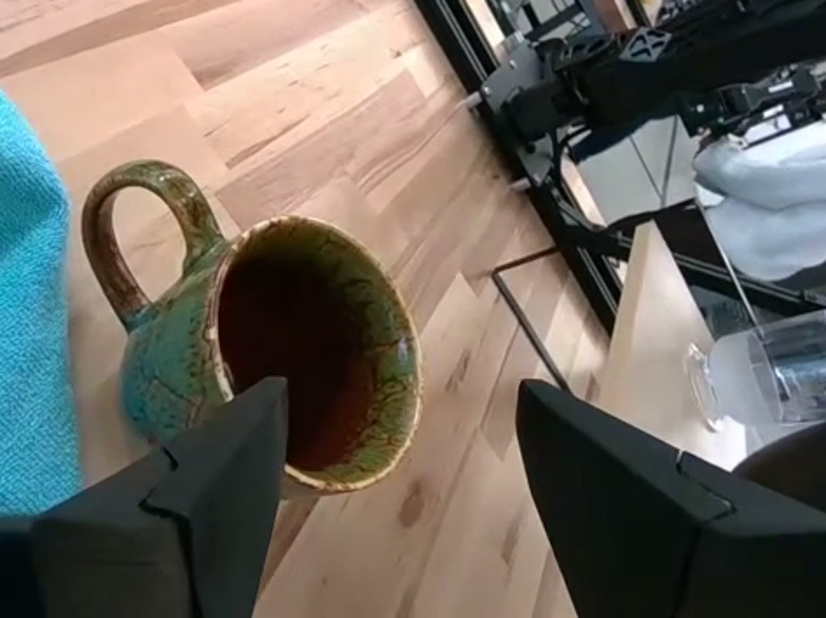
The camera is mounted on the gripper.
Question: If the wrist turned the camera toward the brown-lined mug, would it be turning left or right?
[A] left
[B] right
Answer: A

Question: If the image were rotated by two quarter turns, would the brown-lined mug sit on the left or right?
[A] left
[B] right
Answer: B

